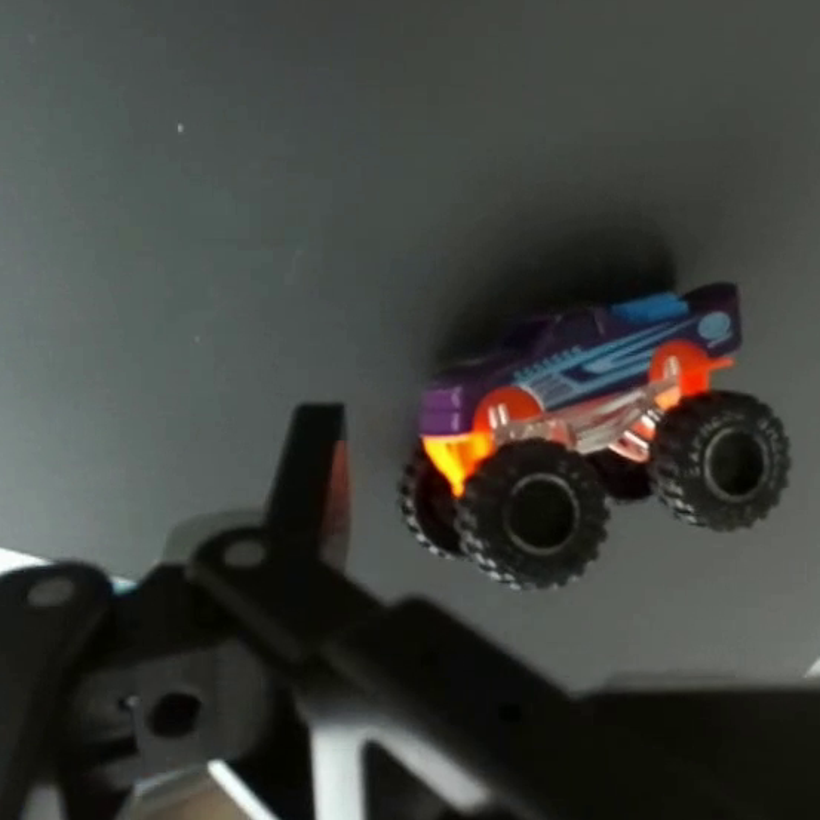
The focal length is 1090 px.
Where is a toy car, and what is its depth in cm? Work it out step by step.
Position in the image: (576, 418)
Opposite edges: (401, 497), (730, 392)
Apparent size = sqrt((730 - 401)^2 + (497 - 392)^2) = 345 px
Real size ≈ 6.7 cm
Distance from the camera = focal length * real size / apparent size = 1090 * 6.7 / 345 = 21.2 cm
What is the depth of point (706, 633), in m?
0.328
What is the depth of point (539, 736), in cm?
8.1
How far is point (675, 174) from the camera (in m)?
0.225
